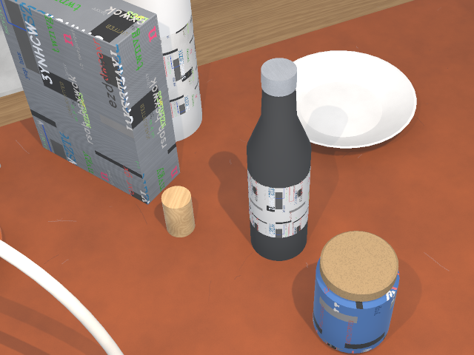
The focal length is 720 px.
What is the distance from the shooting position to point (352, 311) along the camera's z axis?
618 mm

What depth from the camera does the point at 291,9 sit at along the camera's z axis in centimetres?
210.7

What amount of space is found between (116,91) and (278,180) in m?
0.178

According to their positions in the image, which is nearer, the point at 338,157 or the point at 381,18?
the point at 338,157

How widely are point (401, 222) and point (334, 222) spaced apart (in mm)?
72

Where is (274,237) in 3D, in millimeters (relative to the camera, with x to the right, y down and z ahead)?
(37, 60, 722)

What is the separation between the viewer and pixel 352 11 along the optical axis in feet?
6.855

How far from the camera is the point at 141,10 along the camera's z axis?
680 mm

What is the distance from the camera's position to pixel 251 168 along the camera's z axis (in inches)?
26.31

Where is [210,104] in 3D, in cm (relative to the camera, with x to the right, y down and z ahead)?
(-3.3, -9.3, 91.8)

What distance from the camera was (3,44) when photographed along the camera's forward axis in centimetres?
203.2

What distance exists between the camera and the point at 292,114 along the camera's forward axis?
0.623 m

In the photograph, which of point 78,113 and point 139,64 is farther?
point 78,113

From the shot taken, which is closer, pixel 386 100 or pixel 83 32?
pixel 83 32

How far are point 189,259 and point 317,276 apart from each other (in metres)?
0.170

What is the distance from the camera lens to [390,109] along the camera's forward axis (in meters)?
0.885

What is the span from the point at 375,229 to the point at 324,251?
0.160 meters
